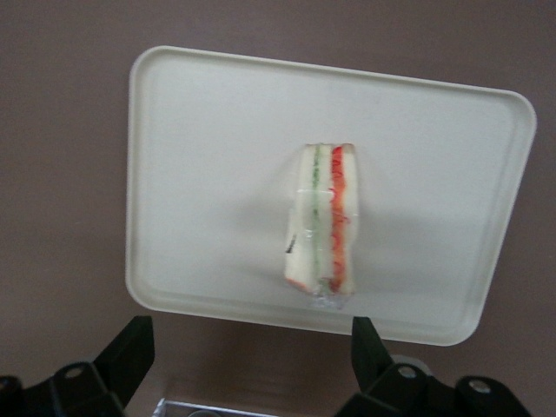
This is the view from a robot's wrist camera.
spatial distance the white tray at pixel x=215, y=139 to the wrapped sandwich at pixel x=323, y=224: 13.7 cm
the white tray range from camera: 32.9 cm
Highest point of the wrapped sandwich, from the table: 6.6 cm
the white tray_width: 26.9 cm
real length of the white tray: 38.3 cm
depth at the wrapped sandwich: 28.1 cm
